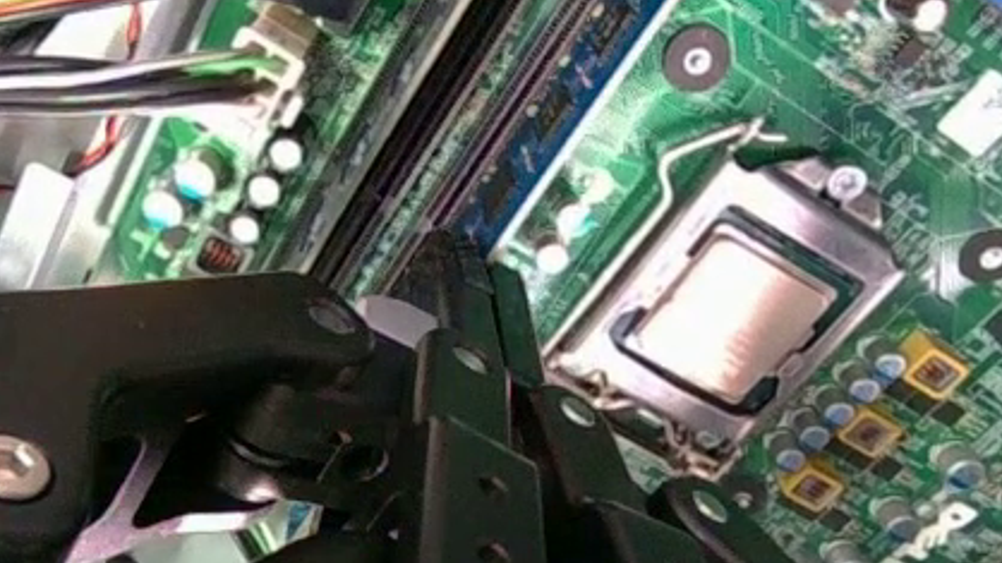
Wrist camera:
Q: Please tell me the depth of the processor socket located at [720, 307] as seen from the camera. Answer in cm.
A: 19.2 cm.
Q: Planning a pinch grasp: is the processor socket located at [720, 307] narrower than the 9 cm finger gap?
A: Yes.
